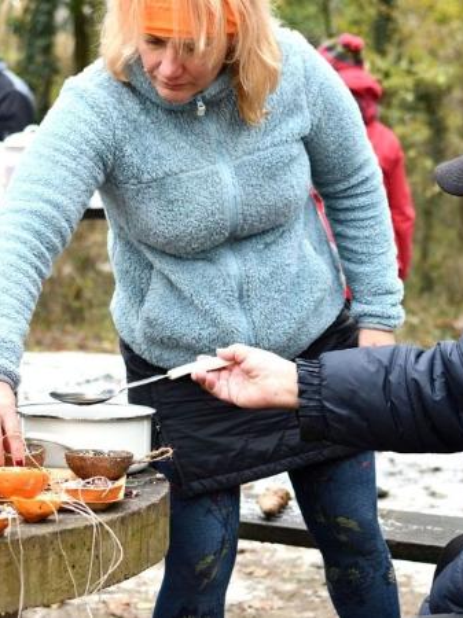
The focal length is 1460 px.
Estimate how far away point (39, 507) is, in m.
2.607
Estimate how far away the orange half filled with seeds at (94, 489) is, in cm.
269.5
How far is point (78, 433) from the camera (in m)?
3.004
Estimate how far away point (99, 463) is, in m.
2.768
